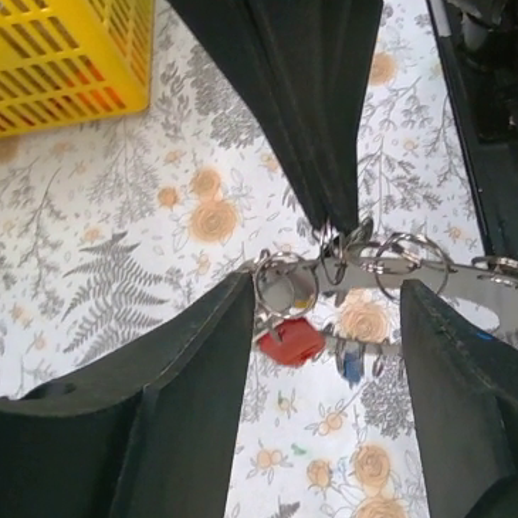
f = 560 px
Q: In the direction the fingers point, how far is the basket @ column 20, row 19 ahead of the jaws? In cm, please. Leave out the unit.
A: 31.1
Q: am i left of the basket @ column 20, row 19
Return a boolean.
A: False
